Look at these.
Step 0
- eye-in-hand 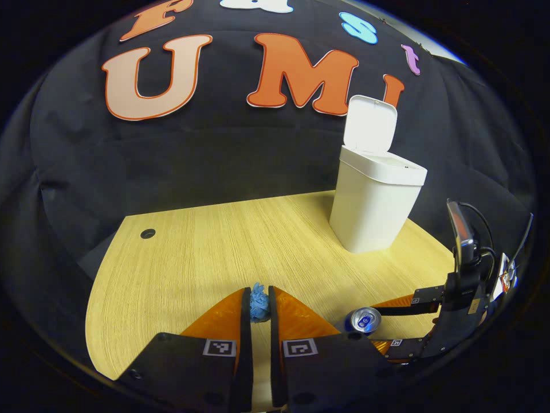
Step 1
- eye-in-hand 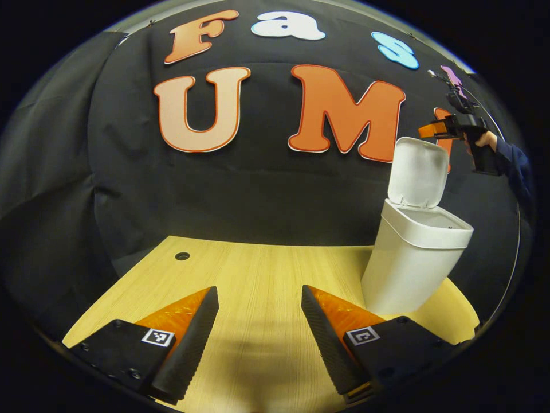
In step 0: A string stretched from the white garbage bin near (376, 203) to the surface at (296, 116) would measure 0.36 meters.
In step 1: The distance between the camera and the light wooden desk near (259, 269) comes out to 0.54 meters.
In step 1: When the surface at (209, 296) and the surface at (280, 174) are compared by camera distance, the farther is the surface at (280, 174).
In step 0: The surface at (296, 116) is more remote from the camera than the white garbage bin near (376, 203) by 0.11 meters.
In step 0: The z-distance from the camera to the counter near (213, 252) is 0.45 meters.
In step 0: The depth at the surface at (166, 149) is 0.42 meters.
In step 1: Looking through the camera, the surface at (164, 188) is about 0.54 meters away.
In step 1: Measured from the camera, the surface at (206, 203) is 0.57 meters away.
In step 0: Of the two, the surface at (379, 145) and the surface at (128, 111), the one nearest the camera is the surface at (128, 111).
